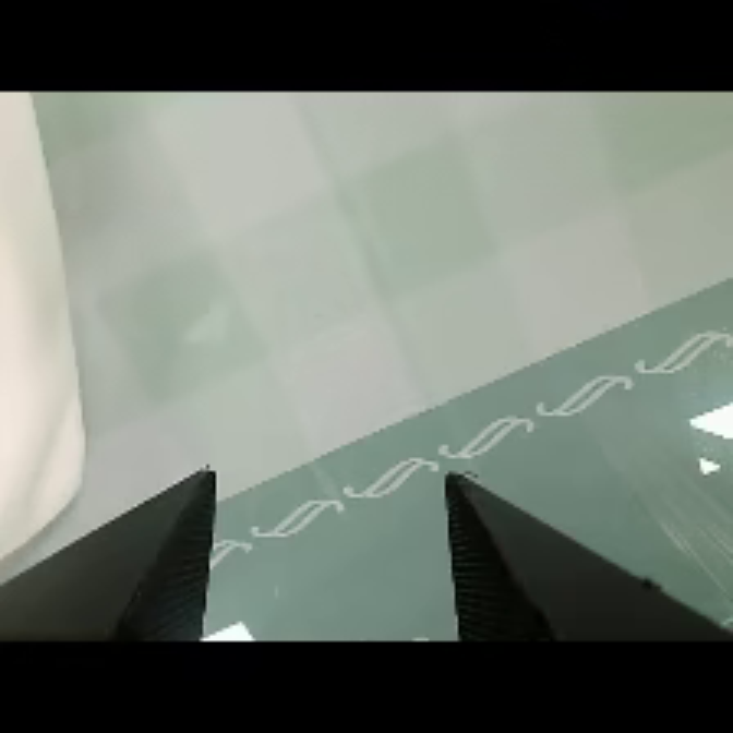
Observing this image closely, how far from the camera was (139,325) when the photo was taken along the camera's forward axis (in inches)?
9.48

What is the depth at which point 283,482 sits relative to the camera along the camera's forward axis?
0.265 m

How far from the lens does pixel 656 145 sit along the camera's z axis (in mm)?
235

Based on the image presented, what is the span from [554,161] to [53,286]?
15.4 centimetres

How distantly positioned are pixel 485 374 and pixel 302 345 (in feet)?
0.200

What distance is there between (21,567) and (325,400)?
0.389ft

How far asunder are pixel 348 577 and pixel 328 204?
0.131 meters

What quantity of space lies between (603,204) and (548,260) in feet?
0.076

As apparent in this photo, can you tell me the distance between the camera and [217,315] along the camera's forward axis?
0.794 feet

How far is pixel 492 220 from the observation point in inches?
9.42

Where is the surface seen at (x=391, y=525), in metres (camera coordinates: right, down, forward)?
(0.017, 0.051, 0.274)

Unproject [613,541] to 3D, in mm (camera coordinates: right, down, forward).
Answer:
(98, 59, 285)

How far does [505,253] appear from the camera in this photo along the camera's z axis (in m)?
0.243

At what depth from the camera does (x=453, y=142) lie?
22.9 centimetres

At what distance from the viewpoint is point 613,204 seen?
24.1cm

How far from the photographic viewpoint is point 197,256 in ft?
0.771

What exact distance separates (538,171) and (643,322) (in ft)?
0.204

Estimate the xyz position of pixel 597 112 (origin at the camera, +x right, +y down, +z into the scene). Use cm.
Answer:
(7.5, -7.8, 23.0)
